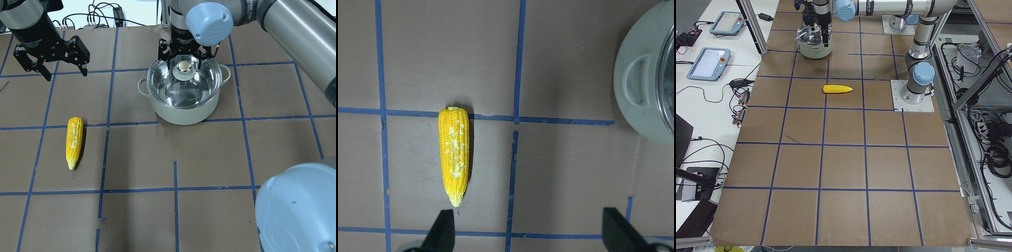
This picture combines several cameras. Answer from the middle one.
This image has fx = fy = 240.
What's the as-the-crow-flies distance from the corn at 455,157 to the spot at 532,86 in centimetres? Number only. 18.3
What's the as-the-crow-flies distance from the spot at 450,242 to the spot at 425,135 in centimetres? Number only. 33.3
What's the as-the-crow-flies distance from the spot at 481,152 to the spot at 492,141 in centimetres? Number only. 3.1
